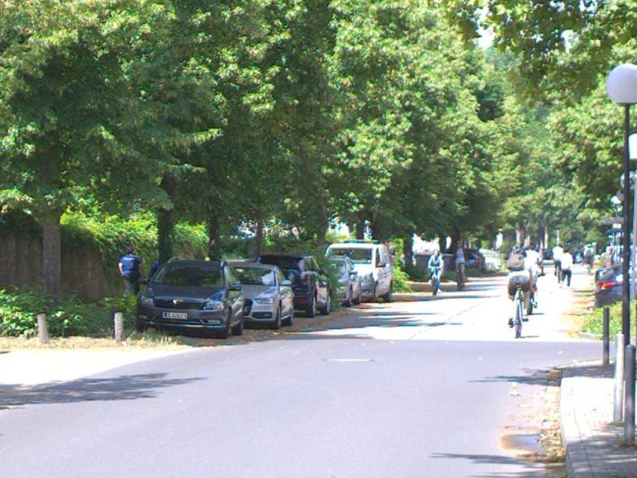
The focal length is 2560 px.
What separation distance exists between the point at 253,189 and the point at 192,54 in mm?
3585

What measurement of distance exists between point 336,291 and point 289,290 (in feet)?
30.6

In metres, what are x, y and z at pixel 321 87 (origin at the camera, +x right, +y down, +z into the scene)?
(0.06, -3.18, 54.15)

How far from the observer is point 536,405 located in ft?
88.4

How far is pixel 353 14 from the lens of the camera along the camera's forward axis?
181 ft

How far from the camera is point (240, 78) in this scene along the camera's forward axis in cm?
5199

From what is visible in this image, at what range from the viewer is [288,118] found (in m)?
56.8

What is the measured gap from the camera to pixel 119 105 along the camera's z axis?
145 ft

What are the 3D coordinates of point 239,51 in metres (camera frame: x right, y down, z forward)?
(-1.59, -3.75, 51.79)

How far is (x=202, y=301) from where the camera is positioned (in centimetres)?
4835

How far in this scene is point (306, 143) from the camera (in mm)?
63249

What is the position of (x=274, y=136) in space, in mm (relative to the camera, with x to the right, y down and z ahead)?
(-962, -2201, 55390)

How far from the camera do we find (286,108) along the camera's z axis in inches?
2062

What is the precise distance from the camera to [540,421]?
24.8 m
